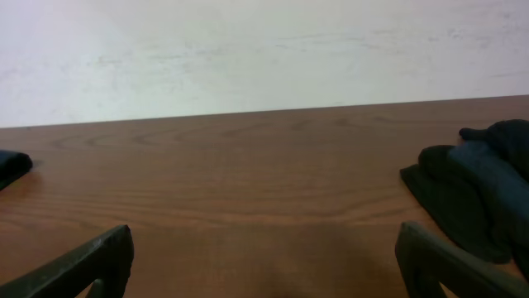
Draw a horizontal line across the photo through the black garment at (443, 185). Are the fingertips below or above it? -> below
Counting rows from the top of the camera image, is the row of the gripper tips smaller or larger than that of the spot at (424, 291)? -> smaller
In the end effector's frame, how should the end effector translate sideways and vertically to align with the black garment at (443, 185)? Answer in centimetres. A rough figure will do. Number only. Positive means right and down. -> 23, 11
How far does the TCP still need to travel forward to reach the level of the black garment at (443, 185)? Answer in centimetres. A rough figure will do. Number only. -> 21
